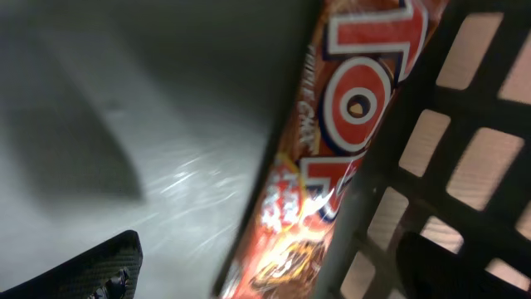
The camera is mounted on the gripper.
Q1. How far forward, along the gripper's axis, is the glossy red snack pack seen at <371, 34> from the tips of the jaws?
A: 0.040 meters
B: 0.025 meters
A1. B: 0.025 meters

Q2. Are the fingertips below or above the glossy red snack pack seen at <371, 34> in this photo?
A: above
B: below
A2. B: below

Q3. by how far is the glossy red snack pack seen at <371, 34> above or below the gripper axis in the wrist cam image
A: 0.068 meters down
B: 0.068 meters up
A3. B: 0.068 meters up

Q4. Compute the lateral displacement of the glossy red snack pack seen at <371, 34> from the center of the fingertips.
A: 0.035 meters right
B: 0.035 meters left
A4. A: 0.035 meters right

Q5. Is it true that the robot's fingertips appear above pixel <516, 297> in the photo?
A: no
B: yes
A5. B: yes

